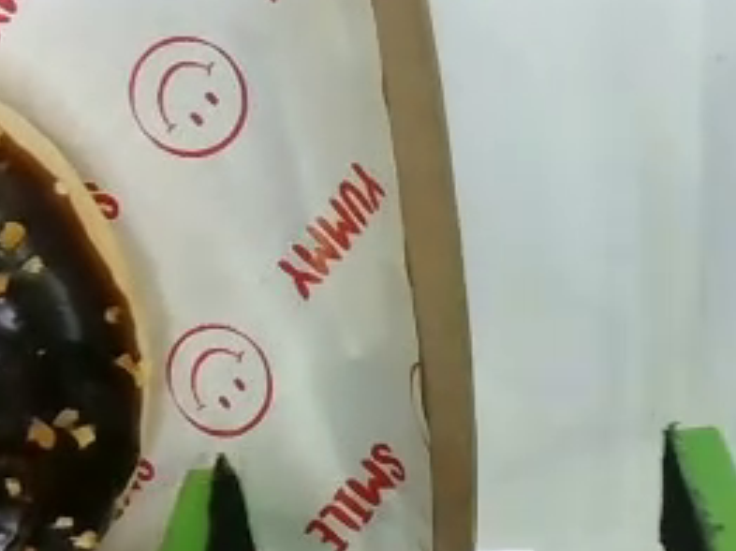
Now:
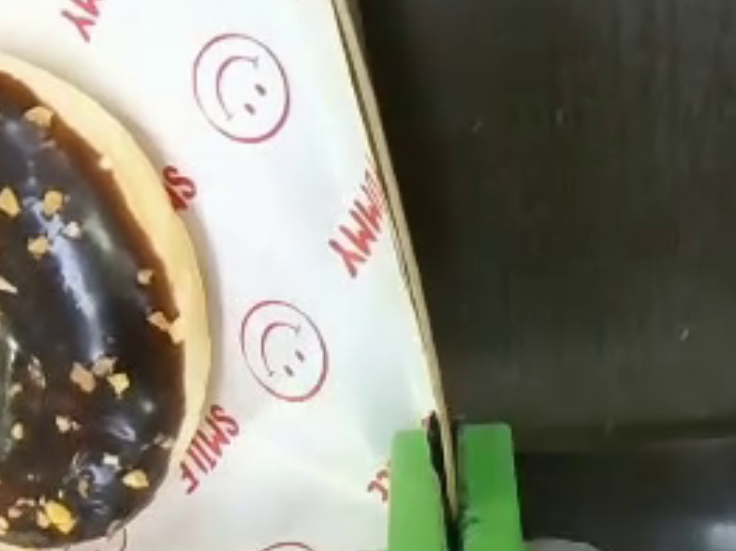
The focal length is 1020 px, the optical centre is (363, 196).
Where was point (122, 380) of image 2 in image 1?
moved
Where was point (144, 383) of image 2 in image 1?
moved
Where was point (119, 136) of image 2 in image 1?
moved
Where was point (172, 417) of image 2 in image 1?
moved
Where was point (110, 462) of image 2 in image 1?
moved
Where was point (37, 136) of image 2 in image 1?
moved
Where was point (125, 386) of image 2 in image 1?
moved
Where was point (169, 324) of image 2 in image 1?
moved
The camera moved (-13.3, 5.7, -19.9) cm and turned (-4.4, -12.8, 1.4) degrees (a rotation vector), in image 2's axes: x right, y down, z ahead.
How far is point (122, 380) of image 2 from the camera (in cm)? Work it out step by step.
In image 1: it moved, so can't triangulate
Depth by eye ≈ 14.7 cm
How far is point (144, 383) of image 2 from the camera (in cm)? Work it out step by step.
In image 1: it moved, so can't triangulate
Depth by eye ≈ 14.8 cm
